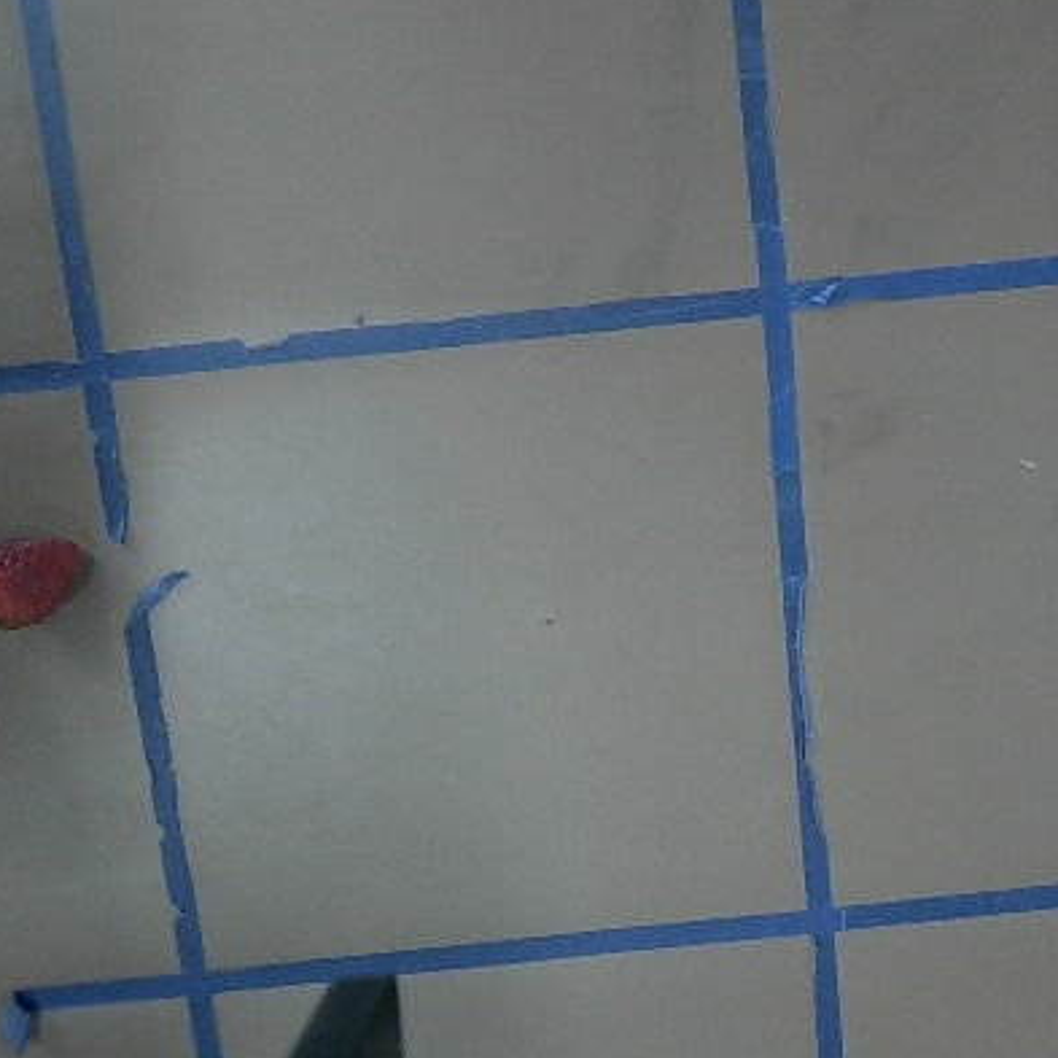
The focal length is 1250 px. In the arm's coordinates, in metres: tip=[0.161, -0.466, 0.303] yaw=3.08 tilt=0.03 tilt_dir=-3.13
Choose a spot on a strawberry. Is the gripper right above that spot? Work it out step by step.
Strawberry: pixel (20, 582)
Going straight down, the gripper lands at: (700, 619)
Gap right in the picture ≈ -0.236 m
Gap up in the picture ≈ 0.025 m
Picture right, in the arm's axes = (cos(yaw), sin(yaw)) = (cos(3.08), sin(3.08)) = (-0.998, 0.062)
Picture up, in the arm's axes = (-sin(yaw), cos(yaw)) = (-0.062, -0.998)
Move = gap right × picture right + gap up × picture up = -0.236 × (-0.998, 0.062) + 0.025 × (-0.062, -0.998) = (0.234, -0.040) m
New position = tip + move = (0.161, -0.466) + (0.234, -0.040) = (0.395, -0.506) m
Distance to move = √(0.234² + (-0.040)²) = 0.237 m
Lined up (within 0.02 m)? 0.237 ≥ 0.02, so no
